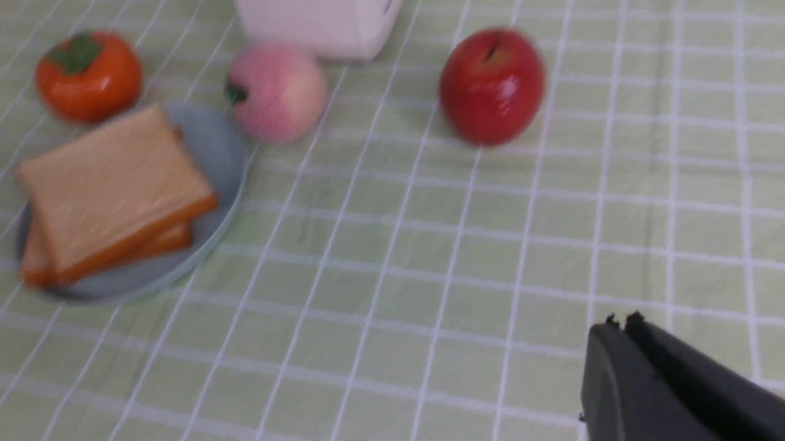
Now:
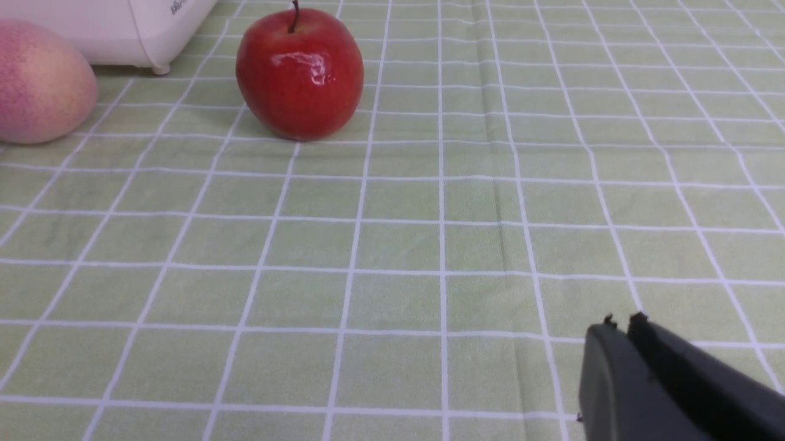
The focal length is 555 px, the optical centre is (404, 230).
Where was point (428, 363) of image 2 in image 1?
[573, 377]
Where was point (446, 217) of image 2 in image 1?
[601, 239]
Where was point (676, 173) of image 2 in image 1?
out of view
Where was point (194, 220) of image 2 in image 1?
[400, 228]
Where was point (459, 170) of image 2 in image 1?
[618, 189]
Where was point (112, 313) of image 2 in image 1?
[352, 304]
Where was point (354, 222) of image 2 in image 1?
[522, 238]
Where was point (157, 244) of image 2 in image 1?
[376, 247]
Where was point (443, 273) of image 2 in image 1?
[591, 297]
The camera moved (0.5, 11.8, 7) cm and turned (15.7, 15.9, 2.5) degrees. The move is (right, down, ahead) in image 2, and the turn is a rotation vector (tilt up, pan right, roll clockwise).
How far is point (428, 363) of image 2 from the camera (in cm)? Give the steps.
Match in image 1: (573, 377)
Lens distortion: small
Corrected for the turn = (573, 377) rotated by (-15.7, -15.9, -2.5) degrees = (433, 541)
Disparity in y = 541 - 363 = 178 px
Pixels from centre = 541 - 230 = 311 px
Depth = (focal length · move down - pixels from centre · move ahead) / disparity = (555 · 11.8 - 311 · 7) / 178 = (6549 - 2177) / 178 = 4372 / 178 = 24.6 cm
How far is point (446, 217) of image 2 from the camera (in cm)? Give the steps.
Match in image 1: (601, 239)
Lens distortion: small
Corrected for the turn = (601, 239) rotated by (-15.7, -15.9, -2.5) degrees = (446, 386)
Disparity in y = 386 - 217 = 169 px
Pixels from centre = 386 - 230 = 156 px
Depth = (focal length · move down - pixels from centre · move ahead) / disparity = (555 · 11.8 - 156 · 7) / 169 = (6549 - 1092) / 169 = 5457 / 169 = 32.3 cm
